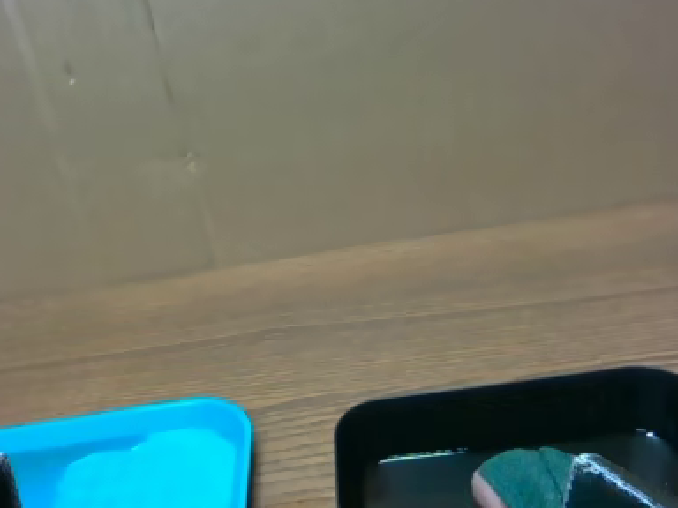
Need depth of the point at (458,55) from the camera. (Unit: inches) 22.1 inches
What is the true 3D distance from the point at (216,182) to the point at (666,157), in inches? 18.0 inches
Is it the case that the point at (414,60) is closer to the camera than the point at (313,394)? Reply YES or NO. NO
